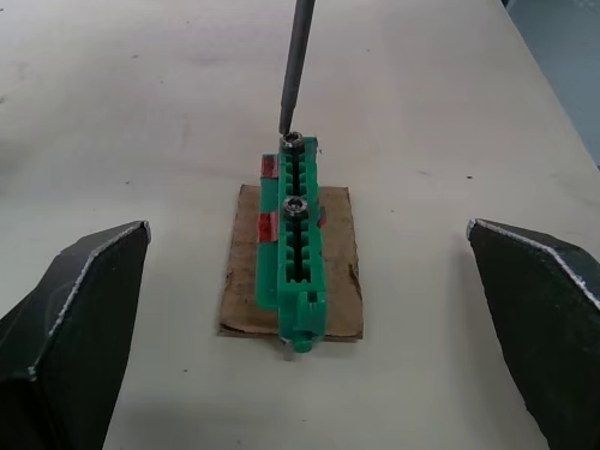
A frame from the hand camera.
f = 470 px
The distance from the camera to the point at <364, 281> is 10.2 centimeters.
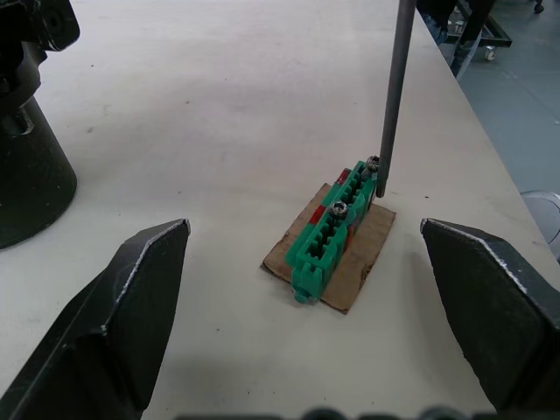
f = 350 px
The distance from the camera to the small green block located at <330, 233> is 9.1 centimeters.
